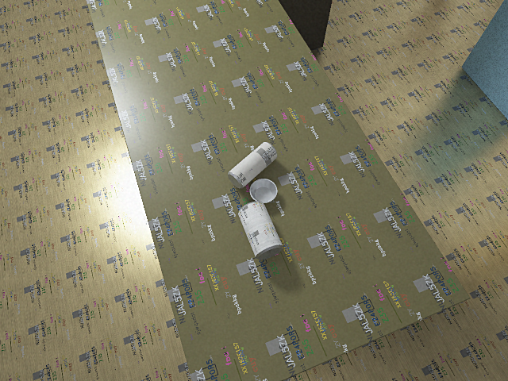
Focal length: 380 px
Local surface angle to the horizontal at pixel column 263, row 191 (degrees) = 1
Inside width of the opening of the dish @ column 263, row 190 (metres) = 0.063
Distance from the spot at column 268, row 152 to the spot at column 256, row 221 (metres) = 0.197
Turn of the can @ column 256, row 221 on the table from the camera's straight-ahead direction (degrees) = 22
